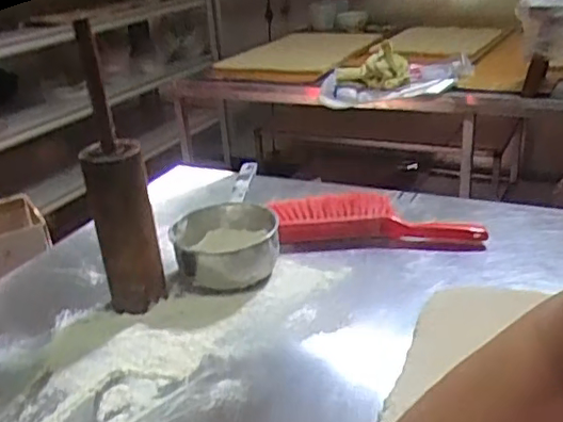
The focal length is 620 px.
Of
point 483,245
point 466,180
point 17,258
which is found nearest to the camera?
point 483,245

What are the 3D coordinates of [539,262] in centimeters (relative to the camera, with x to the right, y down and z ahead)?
(39.7, 8.0, 95.0)

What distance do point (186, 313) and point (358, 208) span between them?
0.344m

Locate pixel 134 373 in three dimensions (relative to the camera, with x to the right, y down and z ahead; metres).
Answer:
(-0.184, 0.204, 0.782)

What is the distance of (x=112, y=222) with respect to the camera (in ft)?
2.873

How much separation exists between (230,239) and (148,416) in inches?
15.69

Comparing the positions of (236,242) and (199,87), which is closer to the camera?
(236,242)

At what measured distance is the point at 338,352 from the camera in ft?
2.638

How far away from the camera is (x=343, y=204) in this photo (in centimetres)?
106.3

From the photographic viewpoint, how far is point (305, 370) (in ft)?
2.558

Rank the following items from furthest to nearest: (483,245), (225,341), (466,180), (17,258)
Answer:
(466,180) → (17,258) → (483,245) → (225,341)

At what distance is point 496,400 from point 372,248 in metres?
0.685

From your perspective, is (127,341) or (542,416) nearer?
(542,416)

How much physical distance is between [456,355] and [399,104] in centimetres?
126.8

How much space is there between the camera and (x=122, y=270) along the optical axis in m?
0.908

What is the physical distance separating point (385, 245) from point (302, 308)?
0.744 ft

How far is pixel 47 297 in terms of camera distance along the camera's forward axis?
1057mm

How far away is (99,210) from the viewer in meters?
0.873

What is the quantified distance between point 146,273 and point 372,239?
384 mm

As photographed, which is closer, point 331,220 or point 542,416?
point 542,416

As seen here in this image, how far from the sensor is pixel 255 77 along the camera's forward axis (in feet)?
7.860

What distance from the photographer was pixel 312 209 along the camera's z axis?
1.069 meters

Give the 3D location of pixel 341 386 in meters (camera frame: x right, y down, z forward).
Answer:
(0.074, 0.216, 0.762)
